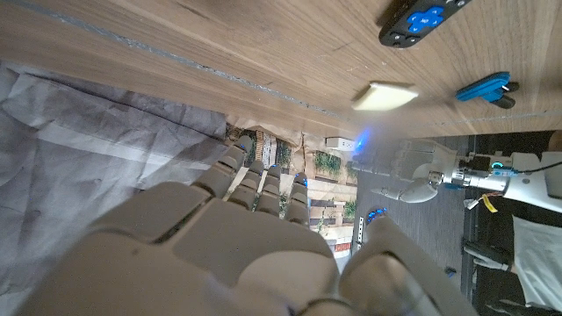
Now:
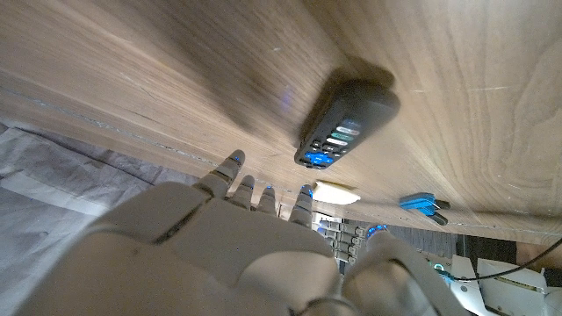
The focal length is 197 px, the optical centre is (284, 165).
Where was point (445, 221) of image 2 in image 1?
[512, 103]
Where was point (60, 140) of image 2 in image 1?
[76, 84]
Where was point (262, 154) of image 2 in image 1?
[322, 50]
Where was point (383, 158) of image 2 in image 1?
[489, 16]
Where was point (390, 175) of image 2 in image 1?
[473, 51]
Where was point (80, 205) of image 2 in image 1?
[120, 151]
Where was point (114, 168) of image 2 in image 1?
[140, 111]
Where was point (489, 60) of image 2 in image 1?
out of view
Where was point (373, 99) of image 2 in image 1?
out of view
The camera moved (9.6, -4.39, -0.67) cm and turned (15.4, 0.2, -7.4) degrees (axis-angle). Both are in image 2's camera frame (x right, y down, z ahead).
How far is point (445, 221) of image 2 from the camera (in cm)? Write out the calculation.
In image 1: (512, 103)
Lens distortion: small
With the camera's turn undone = (512, 103) rotated by (-15.4, -0.2, 7.4) degrees = (507, 186)
Parallax in x = 507 - 445 = 62 px
Pixels from centre = 507 - 284 = 223 px
Depth = (focal length * move right - pixels from centre * move ahead) / parallax = (197 * 9.6 - 223 * (-0.67)) / 62 = (1891.2 - (-149.41)) / 62 = 2040.61 / 62 = 32.9 cm
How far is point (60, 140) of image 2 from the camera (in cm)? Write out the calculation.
In image 1: (76, 84)
Lens distortion: small, but non-square pixels can throw off triangulation
Depth ~ 45.8 cm
